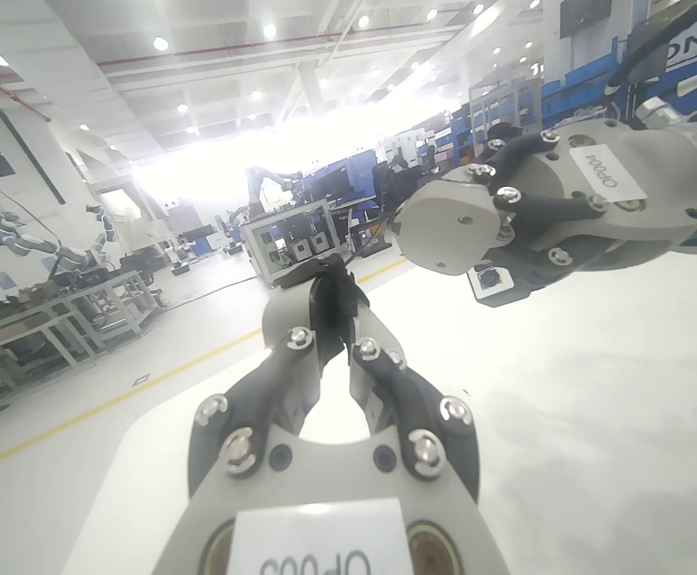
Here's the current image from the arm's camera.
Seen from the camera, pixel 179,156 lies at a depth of 20.8 feet.
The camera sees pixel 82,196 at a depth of 15.7 feet.
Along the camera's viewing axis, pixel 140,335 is 11.1 feet out.
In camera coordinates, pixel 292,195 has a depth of 12.9 feet.
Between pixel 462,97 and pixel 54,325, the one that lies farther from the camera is pixel 462,97.
